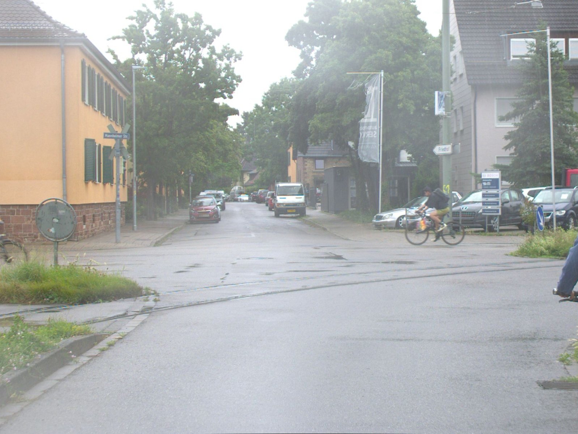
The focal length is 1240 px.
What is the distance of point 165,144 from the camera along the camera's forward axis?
6542 centimetres

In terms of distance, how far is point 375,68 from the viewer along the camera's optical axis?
57.1 meters

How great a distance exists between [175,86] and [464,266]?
41.4 metres

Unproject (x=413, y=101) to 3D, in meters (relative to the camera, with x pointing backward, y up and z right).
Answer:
(-57.20, 5.33, 5.78)

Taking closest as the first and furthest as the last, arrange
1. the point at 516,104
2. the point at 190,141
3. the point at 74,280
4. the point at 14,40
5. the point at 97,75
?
the point at 74,280 < the point at 14,40 < the point at 97,75 < the point at 516,104 < the point at 190,141

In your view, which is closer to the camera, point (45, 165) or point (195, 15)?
point (45, 165)

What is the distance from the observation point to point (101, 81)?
1748 inches

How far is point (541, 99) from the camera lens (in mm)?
56399

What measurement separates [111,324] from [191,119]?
54500mm

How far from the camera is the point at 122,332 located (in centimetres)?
1355

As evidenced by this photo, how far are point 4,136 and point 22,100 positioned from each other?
4.40ft

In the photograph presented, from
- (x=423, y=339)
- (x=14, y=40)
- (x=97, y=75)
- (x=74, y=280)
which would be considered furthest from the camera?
(x=97, y=75)

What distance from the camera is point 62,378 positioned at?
1029 centimetres

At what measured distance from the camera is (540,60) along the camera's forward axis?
62.0 meters

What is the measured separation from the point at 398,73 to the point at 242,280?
3702 centimetres

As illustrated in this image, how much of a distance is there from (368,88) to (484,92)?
23.5 feet

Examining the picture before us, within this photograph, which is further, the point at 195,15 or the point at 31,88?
the point at 195,15

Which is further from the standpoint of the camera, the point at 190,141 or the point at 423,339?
the point at 190,141

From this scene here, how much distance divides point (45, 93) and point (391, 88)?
19.2 metres

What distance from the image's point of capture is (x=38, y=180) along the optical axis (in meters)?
41.3

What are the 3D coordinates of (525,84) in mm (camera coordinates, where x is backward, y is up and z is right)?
(-61484, 6558, 11786)

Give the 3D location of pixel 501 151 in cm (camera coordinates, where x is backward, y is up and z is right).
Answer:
(-6170, 325, 1063)

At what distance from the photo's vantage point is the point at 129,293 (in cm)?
1818
